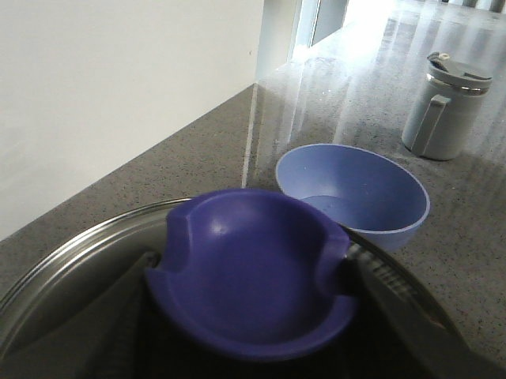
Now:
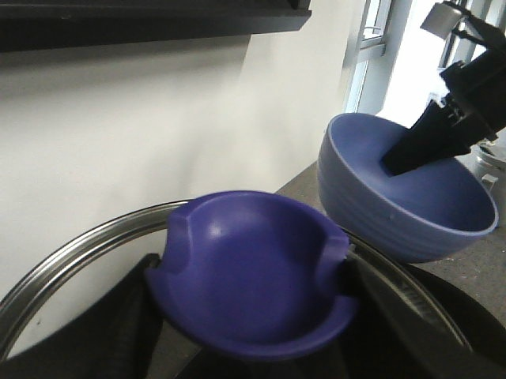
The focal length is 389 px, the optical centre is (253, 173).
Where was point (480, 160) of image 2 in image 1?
[430, 78]
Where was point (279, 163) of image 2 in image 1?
[182, 89]
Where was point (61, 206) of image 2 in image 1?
out of view
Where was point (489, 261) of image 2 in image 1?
[437, 201]
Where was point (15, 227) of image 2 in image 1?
out of view
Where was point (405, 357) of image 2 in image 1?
on the gripper
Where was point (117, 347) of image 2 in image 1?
on the gripper
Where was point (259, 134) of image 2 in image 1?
[135, 42]
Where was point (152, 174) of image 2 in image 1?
out of view
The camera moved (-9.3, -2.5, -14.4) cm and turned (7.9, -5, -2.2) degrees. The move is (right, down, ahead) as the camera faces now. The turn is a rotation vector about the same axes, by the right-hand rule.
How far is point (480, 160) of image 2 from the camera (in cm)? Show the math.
Same point in image 1: (430, 78)
Lens distortion: small
With the camera's turn undone = (430, 78) rotated by (-7.9, 5, 2.2) degrees = (471, 138)
Parallax in y = 138 - 160 = -22 px
Pixels from centre = 138 - 173 = -35 px
Depth = (focal length × move down - pixels from centre × move ahead) / parallax = (389 × (-2.5) - (-35) × (-14.4)) / (-22) = (-972.5 - 504) / (-22) = -1476.5 / (-22) = 67.1 cm
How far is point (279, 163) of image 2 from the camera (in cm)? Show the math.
Same point in image 1: (182, 89)
Lens distortion: small
With the camera's turn undone = (182, 89) rotated by (-7.9, 5, 2.2) degrees = (220, 143)
Parallax in x = 220 - 279 = -59 px
Pixels from centre = 220 - 253 = -33 px
Depth = (focal length × move right - pixels from centre × move ahead) / parallax = (389 × (-9.3) - (-33) × (-14.4)) / (-59) = (-3617.7 - 475.2) / (-59) = -4092.9 / (-59) = 69.4 cm
